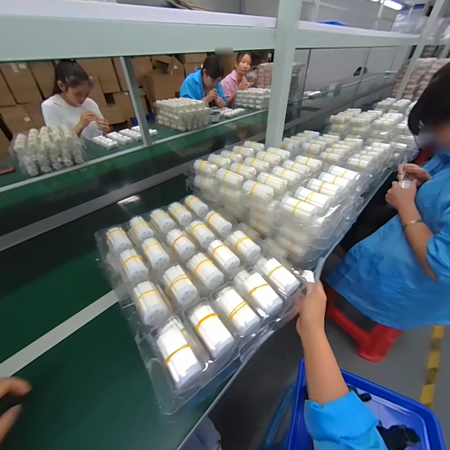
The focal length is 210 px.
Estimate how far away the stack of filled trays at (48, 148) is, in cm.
102.8
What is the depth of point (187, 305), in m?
0.386
